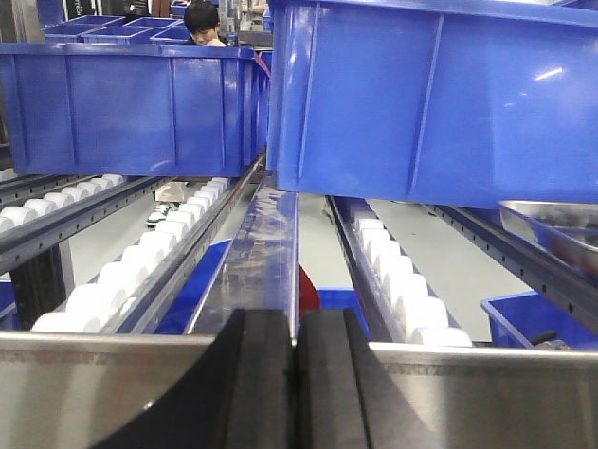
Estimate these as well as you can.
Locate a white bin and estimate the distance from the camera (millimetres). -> can't see any white bin
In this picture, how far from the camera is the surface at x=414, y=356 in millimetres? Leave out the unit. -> 162
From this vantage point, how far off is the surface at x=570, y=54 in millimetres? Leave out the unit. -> 396
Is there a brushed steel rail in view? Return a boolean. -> true
